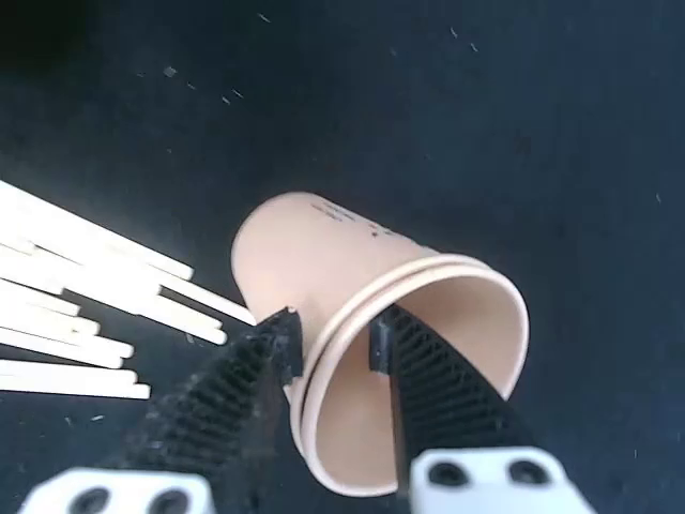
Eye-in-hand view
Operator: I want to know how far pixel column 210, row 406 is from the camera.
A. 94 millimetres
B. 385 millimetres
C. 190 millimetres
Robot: A. 94 millimetres
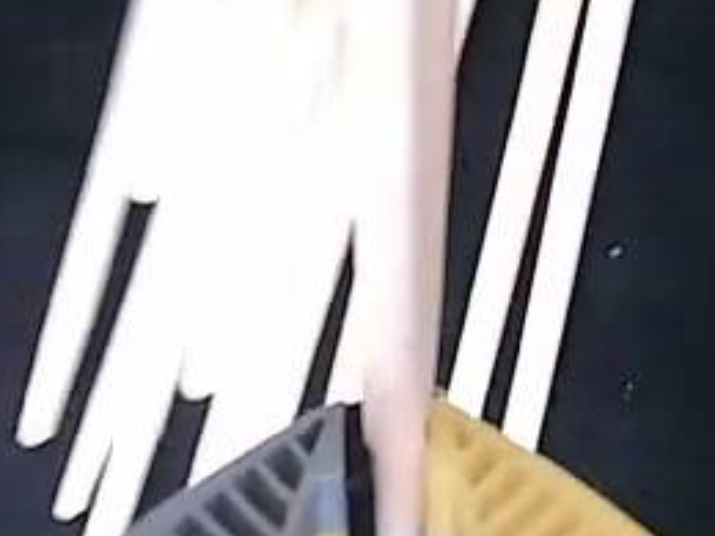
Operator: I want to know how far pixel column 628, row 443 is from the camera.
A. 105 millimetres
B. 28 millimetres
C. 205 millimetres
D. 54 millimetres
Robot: C. 205 millimetres
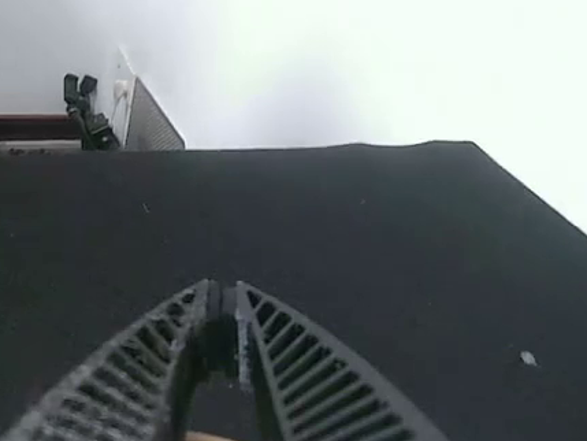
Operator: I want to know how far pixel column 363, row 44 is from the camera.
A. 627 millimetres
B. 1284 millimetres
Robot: A. 627 millimetres
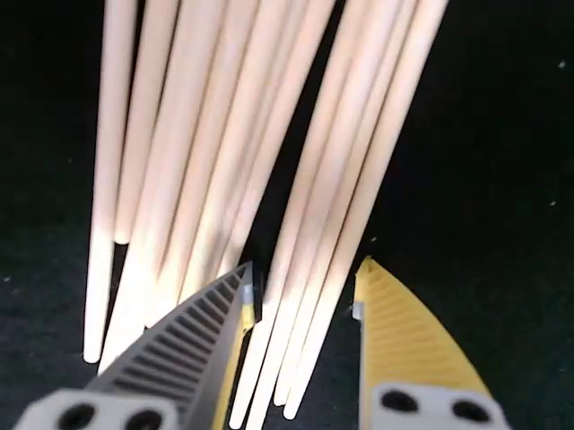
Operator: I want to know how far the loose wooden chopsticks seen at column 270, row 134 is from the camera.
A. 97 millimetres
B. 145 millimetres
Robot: A. 97 millimetres
